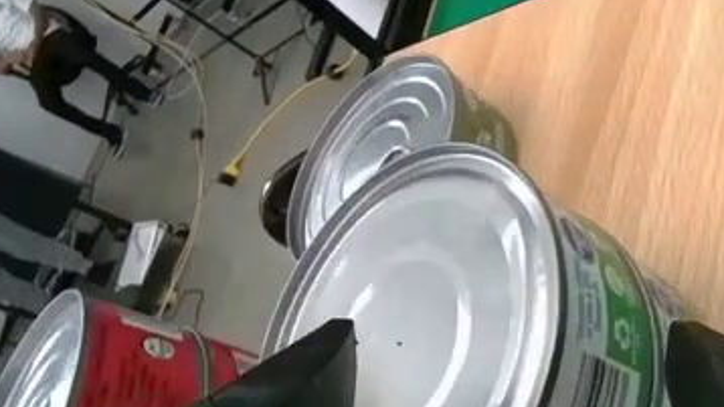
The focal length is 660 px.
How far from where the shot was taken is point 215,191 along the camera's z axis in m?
2.845

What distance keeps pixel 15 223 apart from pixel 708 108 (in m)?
3.564

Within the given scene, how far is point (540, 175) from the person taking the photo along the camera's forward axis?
0.206m

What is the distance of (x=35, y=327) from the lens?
0.654 feet

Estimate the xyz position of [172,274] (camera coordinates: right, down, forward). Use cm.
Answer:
(-76.1, 29.3, 280.9)

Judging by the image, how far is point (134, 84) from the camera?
397.3cm

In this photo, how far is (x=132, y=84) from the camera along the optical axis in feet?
13.006

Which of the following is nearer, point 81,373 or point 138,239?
point 81,373

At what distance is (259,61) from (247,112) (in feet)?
0.943

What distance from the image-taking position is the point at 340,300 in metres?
0.144

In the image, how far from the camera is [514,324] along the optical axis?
0.104m

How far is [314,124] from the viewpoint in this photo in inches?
95.44

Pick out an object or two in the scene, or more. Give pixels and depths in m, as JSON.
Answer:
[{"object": "green-labelled tin", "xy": [474, 367], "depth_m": 0.107}, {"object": "person", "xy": [9, 27], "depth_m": 3.619}]

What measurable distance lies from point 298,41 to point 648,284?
9.349 feet

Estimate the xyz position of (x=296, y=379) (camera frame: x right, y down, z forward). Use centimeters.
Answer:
(-0.8, 2.1, 8.0)

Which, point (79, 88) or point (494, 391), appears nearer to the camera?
point (494, 391)

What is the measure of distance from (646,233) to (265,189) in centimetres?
25.5

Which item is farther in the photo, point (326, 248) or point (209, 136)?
point (209, 136)
